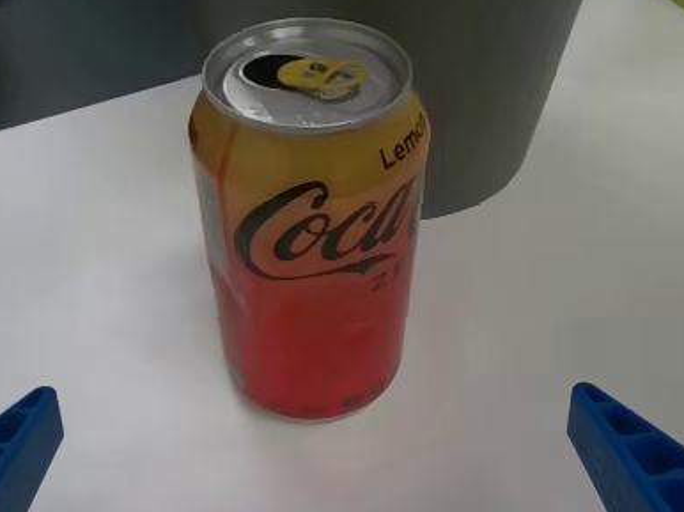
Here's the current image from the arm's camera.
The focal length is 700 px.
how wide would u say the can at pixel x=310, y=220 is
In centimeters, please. A grasp on the can at pixel x=310, y=220 requires a jaw opening of about 6.2 centimeters.
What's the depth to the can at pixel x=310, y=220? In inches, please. The distance from the camera to the can at pixel x=310, y=220 is 6.8 inches.
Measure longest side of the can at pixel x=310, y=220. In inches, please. The span of the can at pixel x=310, y=220 along its longest direction is 5.1 inches.
